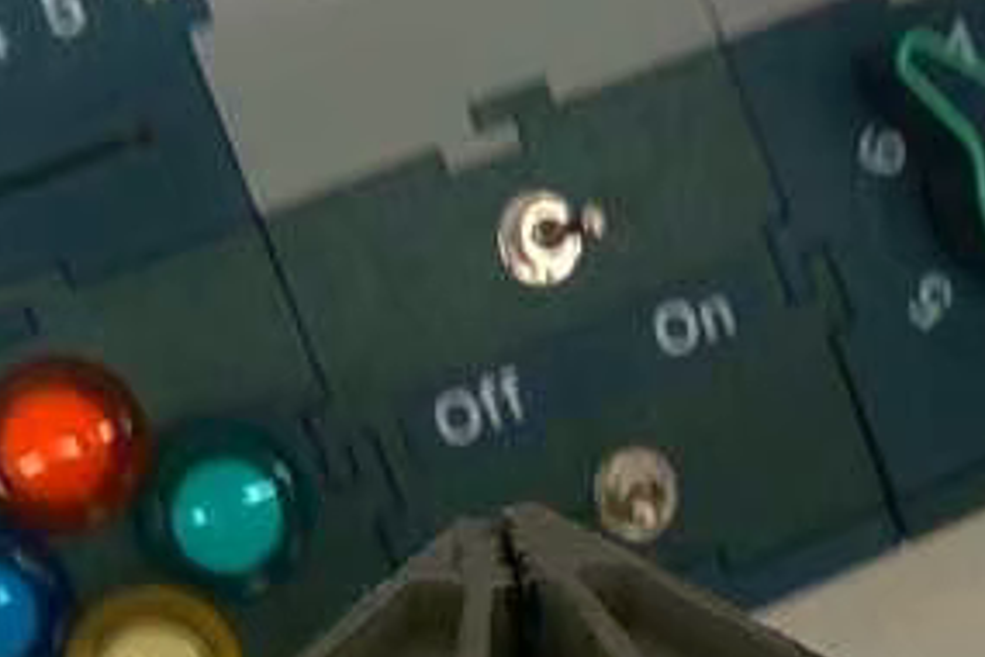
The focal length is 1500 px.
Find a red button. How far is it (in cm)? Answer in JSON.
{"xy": [57, 430], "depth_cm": 27.1}
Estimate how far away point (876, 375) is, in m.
0.30
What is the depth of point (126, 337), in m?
0.28
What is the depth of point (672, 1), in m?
0.30
